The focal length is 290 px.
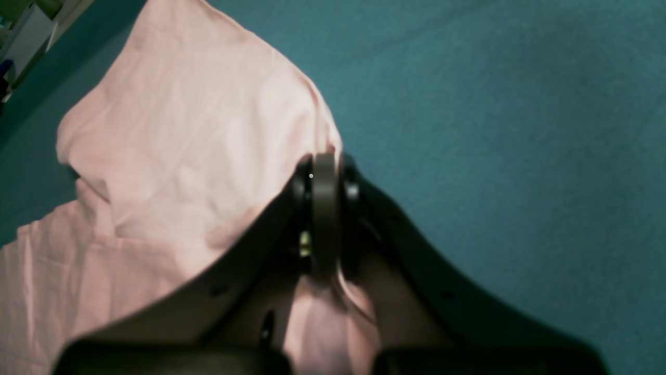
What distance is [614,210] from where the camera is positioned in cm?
8.3

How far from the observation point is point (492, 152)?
10.2 cm

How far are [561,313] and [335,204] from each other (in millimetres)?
73

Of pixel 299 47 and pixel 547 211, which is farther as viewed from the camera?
pixel 299 47

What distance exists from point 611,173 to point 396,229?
0.069 m

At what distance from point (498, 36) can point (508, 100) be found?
0.094 feet

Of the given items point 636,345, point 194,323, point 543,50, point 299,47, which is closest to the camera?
point 194,323

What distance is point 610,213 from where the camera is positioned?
0.272 ft

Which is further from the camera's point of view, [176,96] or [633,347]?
[176,96]

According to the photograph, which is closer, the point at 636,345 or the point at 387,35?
the point at 636,345

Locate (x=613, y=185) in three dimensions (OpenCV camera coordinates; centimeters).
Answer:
(8.4, -0.1, 8.5)

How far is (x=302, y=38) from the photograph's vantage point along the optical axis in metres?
0.160

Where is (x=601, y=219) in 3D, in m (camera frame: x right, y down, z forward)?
(0.080, 0.009, 0.084)

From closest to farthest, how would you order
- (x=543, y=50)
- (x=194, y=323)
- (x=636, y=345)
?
(x=194, y=323)
(x=636, y=345)
(x=543, y=50)

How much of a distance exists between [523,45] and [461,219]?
0.070m

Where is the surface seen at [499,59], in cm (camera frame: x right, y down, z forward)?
(6.4, -5.0, 10.9)

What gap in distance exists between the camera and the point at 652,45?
0.088 meters

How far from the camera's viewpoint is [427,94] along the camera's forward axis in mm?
119

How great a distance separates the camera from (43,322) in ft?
0.690

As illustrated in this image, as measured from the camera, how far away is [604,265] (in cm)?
8.0

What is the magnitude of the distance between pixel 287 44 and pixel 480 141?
120mm

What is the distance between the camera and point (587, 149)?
0.090m

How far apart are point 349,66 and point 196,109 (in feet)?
0.359
